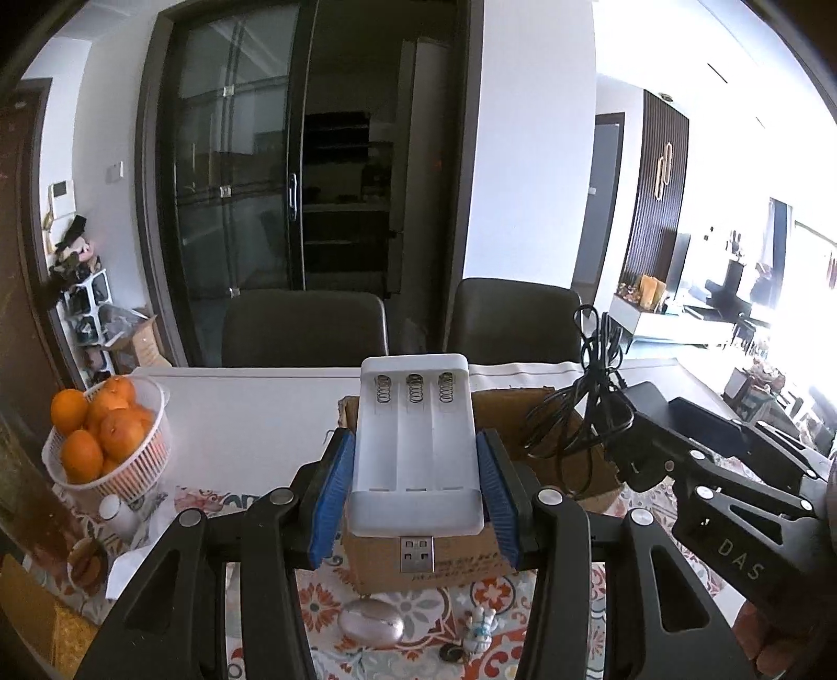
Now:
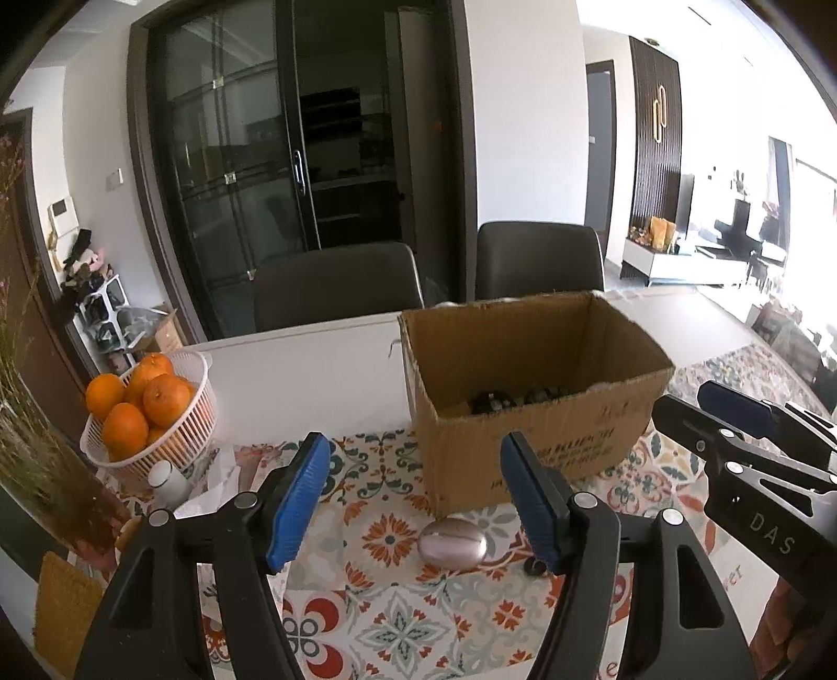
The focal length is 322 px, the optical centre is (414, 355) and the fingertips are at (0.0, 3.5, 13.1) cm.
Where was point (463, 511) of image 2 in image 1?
[387, 592]
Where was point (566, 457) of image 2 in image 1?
[492, 562]
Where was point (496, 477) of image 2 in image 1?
[416, 573]
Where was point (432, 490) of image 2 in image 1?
[354, 574]
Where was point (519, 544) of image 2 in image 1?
[438, 630]
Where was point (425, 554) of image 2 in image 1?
[343, 628]
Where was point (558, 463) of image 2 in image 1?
[484, 566]
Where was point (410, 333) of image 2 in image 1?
[348, 421]
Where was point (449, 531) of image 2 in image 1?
[368, 612]
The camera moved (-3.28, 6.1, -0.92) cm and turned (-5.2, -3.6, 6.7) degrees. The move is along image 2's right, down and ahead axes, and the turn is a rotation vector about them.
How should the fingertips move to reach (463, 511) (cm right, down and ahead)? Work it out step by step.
Same point in image 1: (387, 592)
Lens distortion: too large to triangulate
Depth by eye ~ 29.3 cm
Right of the camera ~ 4.8 cm
Down from the camera ~ 15.6 cm
From the fingertips = (right, down, depth) - fingertips = (4.8, 15.6, 29.3) - (0.0, 3.5, 13.1) = (4.8, 12.1, 16.2) cm
Between the fingers? no
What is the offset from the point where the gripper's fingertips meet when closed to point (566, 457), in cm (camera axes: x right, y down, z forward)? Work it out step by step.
Same point in image 1: (492, 562)
Lens distortion: too large to triangulate
Depth by eye ~ 26.1 cm
Right of the camera ~ 13.9 cm
Down from the camera ~ 9.4 cm
From the fingertips = (right, down, depth) - fingertips = (13.9, 9.4, 26.1) - (0.0, 3.5, 13.1) = (13.9, 5.9, 13.0) cm
Between the fingers? no
